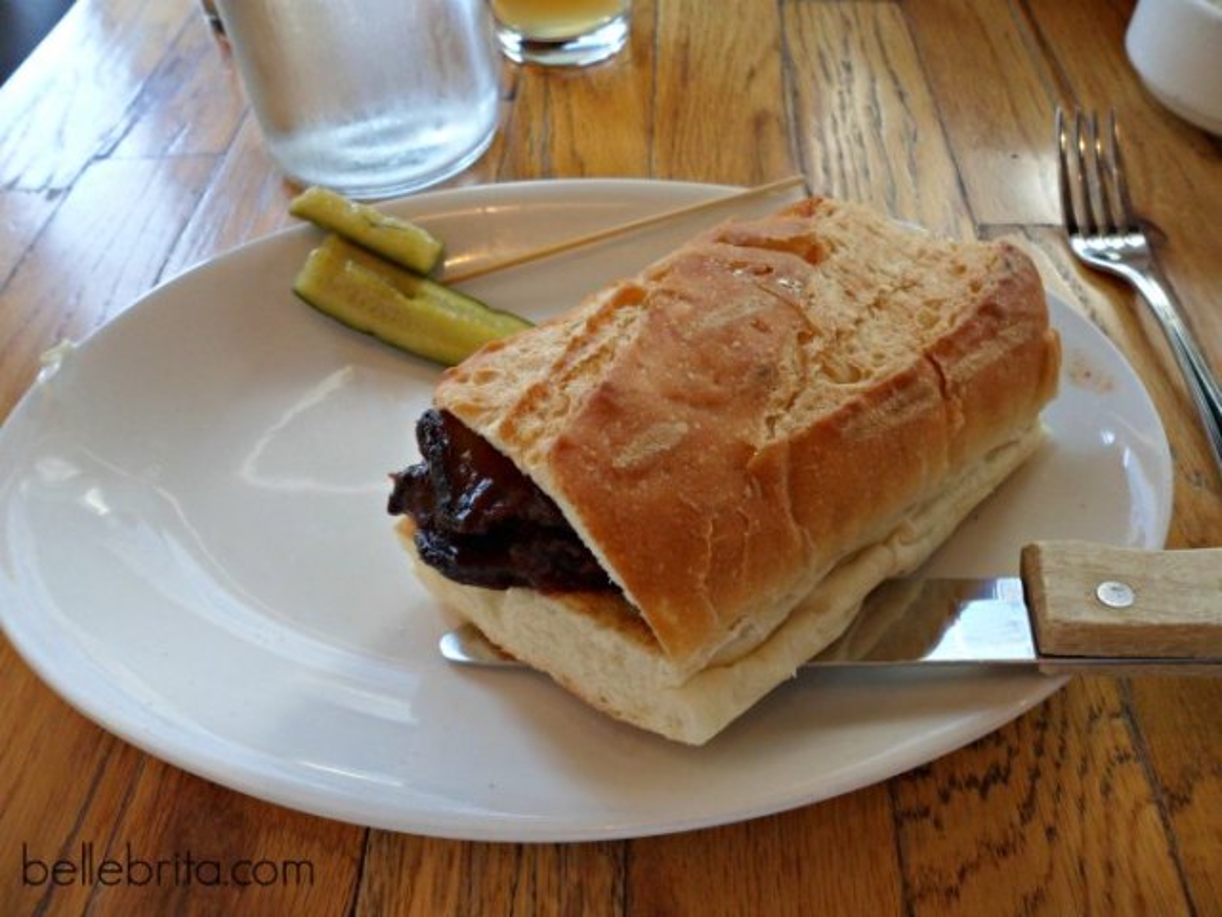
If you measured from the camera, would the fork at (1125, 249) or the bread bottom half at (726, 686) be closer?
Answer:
the bread bottom half
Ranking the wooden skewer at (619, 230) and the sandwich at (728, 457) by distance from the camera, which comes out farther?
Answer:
the wooden skewer
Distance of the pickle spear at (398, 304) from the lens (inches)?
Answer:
13.6 in
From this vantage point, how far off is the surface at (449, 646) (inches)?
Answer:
10.7 in
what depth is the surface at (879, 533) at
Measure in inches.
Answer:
10.6 in
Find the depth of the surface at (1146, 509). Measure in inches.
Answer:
10.7 in
